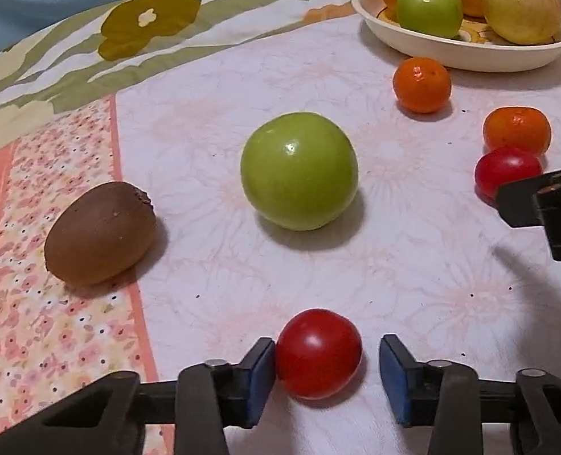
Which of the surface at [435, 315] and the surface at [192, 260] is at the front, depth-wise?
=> The surface at [435, 315]
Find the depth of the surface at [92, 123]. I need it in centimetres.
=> 32.8 centimeters
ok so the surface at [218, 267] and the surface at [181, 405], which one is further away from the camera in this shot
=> The surface at [218, 267]
